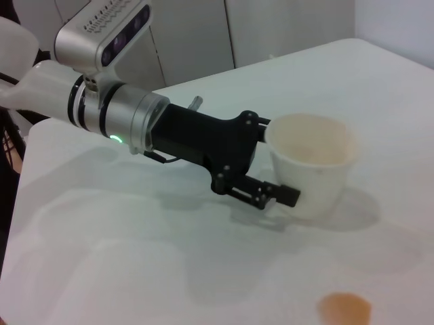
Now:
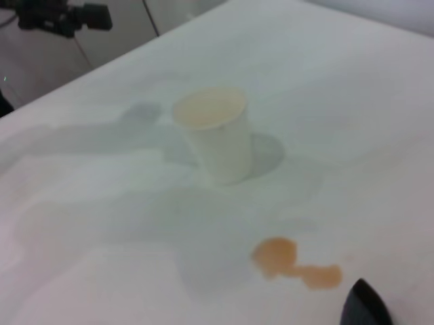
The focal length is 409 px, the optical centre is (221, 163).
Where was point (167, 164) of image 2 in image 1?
hidden
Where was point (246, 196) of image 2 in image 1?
[318, 240]
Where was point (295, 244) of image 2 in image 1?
[369, 306]
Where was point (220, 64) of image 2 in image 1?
[306, 101]
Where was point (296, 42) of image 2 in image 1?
[392, 96]
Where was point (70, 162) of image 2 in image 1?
[139, 163]
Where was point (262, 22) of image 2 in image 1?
[356, 70]
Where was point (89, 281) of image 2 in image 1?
[136, 285]
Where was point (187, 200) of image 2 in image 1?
[252, 228]
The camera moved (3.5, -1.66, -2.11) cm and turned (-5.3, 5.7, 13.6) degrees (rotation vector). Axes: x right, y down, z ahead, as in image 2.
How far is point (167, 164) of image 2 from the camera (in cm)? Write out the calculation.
Match in image 1: hidden, so can't triangulate
Estimated depth: about 47.4 cm
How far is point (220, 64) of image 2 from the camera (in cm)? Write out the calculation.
Match in image 1: (306, 101)
Lens distortion: small
Corrected for the turn = (306, 101) rotated by (5.3, -5.7, -13.6) degrees = (244, 49)
Disparity in x = 244 - 220 = 24 px
Pixels from centre = 244 - 221 = 23 px
Depth = (focal length * move right - pixels from centre * move ahead) / disparity = (409 * 3.5 - 23 * (-2.11)) / 24 = (1431.5 - (-48.53)) / 24 = 1480.03 / 24 = 61.7 cm
